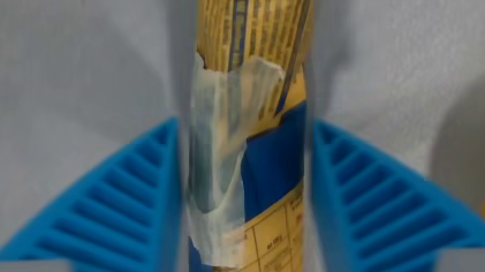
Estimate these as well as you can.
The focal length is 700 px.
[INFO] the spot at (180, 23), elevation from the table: 0.0 centimetres
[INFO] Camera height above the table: 19.4 centimetres
